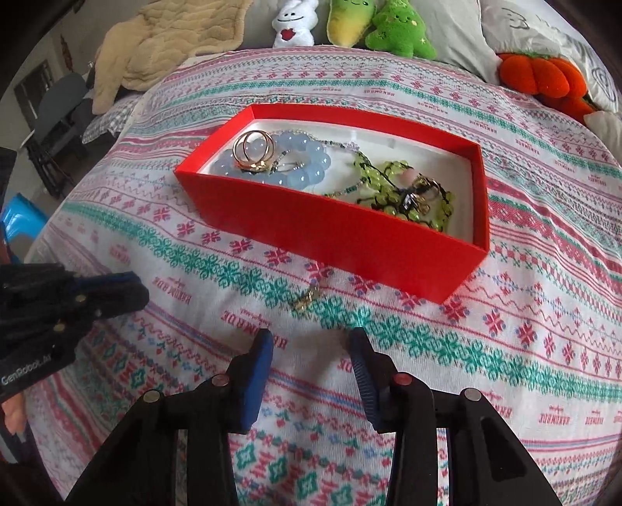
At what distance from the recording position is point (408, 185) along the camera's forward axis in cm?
12.3

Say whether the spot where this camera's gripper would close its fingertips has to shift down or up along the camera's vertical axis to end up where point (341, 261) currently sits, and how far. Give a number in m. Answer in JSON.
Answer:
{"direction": "up", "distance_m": 0.043}

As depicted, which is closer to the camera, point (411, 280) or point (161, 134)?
point (411, 280)

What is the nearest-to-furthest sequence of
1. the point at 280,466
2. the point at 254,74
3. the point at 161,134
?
the point at 280,466, the point at 161,134, the point at 254,74

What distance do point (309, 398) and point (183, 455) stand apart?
81 millimetres

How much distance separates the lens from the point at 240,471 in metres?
0.09

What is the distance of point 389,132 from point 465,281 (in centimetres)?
11.1

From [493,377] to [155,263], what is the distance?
23.8cm

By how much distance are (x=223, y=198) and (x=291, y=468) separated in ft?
0.50

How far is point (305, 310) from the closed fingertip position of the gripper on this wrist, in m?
0.02

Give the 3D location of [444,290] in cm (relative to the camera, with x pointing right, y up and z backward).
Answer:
(6.9, -0.8, -11.2)

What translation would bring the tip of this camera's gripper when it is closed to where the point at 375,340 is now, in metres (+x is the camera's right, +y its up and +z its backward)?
(0.032, 0.002, 0.010)

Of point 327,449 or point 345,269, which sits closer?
point 327,449

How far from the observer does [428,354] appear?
0.11 meters

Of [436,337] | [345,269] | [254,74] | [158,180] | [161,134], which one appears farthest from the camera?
[254,74]

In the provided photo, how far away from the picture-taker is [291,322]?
0.426 feet

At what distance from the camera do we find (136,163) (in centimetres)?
21.9

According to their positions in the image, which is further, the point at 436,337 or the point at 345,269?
the point at 345,269

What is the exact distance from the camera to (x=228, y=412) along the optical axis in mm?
64

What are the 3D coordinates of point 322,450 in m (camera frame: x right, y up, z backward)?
(0.005, -0.086, -0.094)

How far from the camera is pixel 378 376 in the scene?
0.261ft

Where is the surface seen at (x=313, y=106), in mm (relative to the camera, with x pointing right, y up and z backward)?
(1, 122, -145)

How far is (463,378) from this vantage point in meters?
0.10

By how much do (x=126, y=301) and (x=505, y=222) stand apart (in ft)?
0.90

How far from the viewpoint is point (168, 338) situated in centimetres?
13.1

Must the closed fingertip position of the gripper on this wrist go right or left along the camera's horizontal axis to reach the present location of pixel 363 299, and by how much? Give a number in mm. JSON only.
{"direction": "right", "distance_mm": 27}

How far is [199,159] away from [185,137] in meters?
0.14
